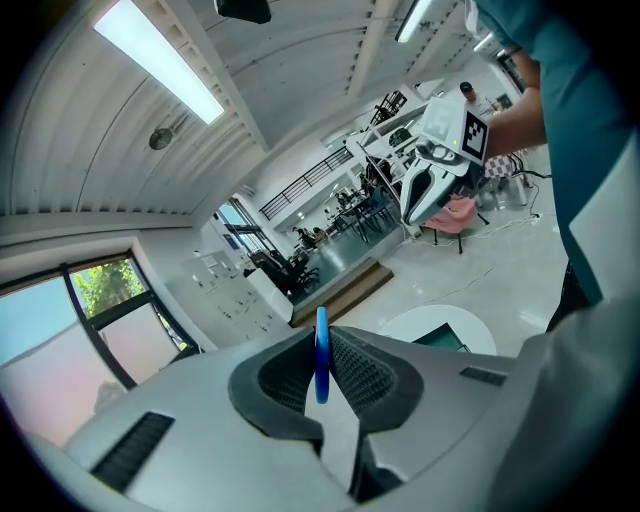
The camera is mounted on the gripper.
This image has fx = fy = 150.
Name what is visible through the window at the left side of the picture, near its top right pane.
Green tree leaves
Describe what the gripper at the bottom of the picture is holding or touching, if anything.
It is holding a thin blue object between its black textured fingertips.
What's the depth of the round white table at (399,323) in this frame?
0.66 m
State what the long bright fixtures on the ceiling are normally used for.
They are used to light up the room.
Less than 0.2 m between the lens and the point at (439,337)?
Nope
